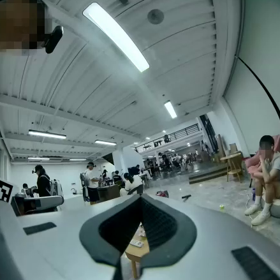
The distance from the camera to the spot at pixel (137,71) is 5.7 ft.
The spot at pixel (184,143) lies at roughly 17.1 ft from the camera.
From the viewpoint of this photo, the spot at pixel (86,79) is 5.2 ft away.
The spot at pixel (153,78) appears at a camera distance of 6.5 ft.
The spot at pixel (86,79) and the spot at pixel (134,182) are 8.4 ft apart.
